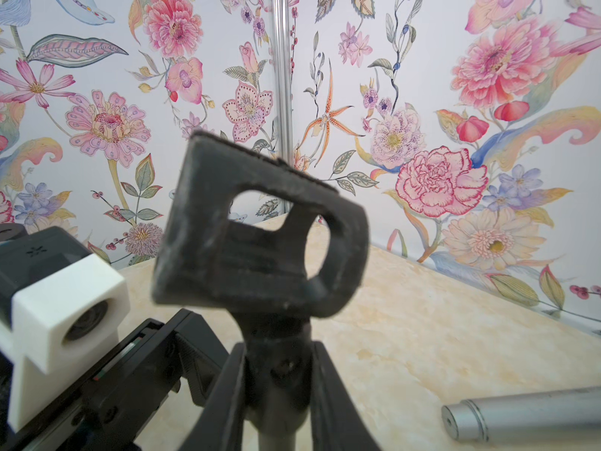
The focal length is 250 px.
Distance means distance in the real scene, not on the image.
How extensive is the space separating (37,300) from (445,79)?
1.892 ft

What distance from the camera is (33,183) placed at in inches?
17.52

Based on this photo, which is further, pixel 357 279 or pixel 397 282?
pixel 397 282

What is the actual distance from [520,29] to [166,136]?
67.1 cm

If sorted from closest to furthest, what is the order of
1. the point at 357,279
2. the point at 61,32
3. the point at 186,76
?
the point at 357,279 → the point at 61,32 → the point at 186,76

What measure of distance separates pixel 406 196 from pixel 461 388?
347 millimetres

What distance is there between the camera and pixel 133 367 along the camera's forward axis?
126 millimetres

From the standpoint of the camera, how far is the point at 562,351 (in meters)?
0.368

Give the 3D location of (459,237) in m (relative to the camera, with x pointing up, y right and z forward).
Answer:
(-0.021, 0.300, 0.515)

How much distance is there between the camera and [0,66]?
384mm

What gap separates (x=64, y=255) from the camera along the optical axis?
0.291 ft

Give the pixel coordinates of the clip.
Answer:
(260, 250)

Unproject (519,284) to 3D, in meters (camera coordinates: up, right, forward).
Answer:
(-0.092, 0.368, 0.469)

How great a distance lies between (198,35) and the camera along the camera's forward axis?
57.2 centimetres

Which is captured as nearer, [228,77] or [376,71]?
[376,71]

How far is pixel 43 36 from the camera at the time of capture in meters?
0.408

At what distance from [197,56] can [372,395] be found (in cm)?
71.2

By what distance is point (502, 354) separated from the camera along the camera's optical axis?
36.2 cm
